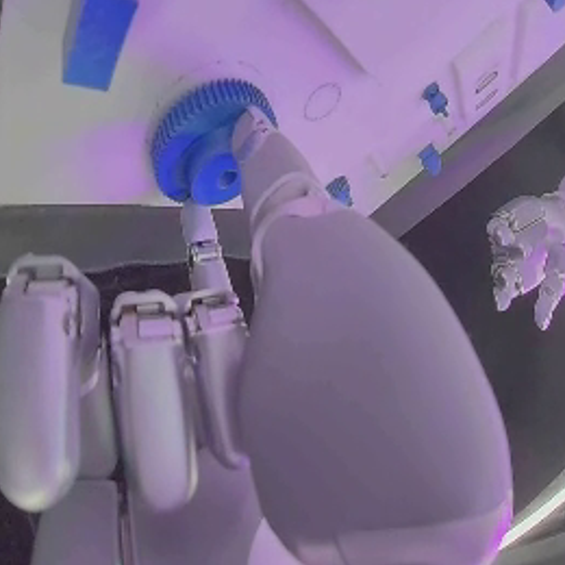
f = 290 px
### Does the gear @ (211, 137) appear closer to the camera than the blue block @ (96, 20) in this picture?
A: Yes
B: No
B

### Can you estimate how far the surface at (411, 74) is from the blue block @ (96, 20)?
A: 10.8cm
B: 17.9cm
B

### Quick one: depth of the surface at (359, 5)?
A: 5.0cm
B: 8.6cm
B

